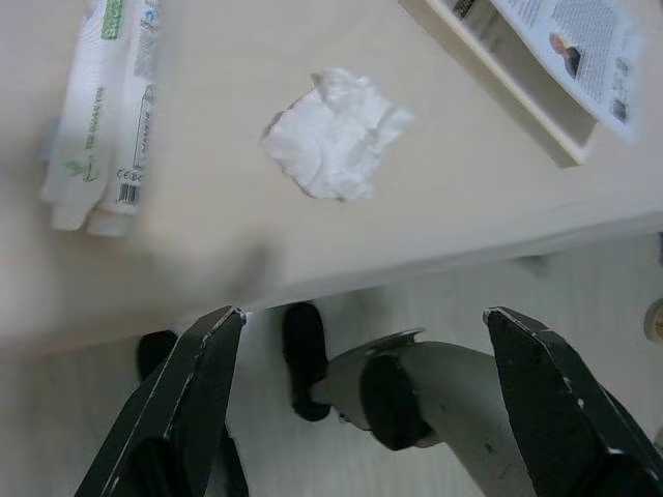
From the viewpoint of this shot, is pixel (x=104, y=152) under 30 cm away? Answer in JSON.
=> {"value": true}
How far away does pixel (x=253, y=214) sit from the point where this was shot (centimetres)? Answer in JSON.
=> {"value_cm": 24.2}
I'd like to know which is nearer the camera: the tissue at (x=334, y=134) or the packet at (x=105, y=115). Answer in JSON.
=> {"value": "packet"}
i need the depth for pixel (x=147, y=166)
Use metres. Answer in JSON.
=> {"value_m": 0.208}
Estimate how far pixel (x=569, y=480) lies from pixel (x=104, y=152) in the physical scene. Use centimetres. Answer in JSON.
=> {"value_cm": 20.0}
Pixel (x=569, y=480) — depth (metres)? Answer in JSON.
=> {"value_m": 0.075}
